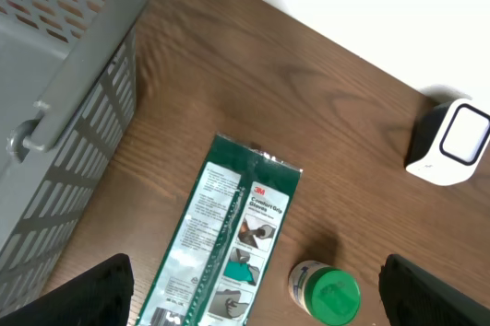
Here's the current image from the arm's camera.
Moving the small green-lidded jar seen at (324, 291) so it sits at the grey basket seen at (47, 96): farther from the camera, or closer to the camera?
A. farther B. closer
B.
choose one, left or right: which side of the small green-lidded jar seen at (324, 291) is the grey basket seen at (47, 96) on in the picture?
A. right B. left
B.
If the green packet seen at (209, 275) stays put, does the grey basket seen at (47, 96) need a nudge closer to the camera or farther from the camera to meet it?
A. closer B. farther
B.
